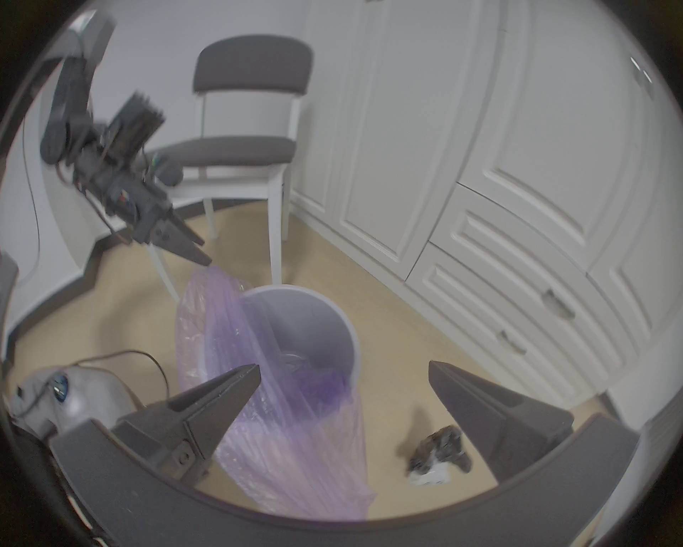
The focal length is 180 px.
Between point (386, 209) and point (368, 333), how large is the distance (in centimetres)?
40.1

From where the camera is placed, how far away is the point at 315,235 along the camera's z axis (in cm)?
89.5

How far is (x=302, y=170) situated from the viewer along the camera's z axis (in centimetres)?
79.9

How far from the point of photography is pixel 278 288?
31.1 cm

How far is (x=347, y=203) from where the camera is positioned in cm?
69.0

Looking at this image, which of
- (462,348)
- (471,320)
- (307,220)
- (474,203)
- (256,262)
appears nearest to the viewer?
(474,203)

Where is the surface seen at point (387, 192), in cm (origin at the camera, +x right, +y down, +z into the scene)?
(14.6, -25.9, 54.9)

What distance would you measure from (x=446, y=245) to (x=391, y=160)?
0.299m

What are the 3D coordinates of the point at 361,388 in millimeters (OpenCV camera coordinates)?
(52, 294, 428)

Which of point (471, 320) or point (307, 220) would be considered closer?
point (471, 320)

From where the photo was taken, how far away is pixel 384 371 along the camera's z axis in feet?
1.546

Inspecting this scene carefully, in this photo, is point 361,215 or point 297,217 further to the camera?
point 297,217

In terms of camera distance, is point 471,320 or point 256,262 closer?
point 471,320

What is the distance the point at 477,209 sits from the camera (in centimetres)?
38.0

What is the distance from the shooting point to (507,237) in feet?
1.144

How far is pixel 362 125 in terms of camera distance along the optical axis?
0.499 m

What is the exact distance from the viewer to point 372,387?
43.4cm

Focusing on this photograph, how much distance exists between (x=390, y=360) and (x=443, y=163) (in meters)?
0.558

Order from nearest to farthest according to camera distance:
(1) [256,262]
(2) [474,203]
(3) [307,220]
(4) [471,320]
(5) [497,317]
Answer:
(2) [474,203]
(5) [497,317]
(4) [471,320]
(1) [256,262]
(3) [307,220]

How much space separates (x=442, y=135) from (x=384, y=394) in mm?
681

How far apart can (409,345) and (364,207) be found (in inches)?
19.43

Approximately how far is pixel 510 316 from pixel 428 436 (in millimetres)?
391

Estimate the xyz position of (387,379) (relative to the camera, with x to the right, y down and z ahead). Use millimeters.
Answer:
(126, 288, 457)
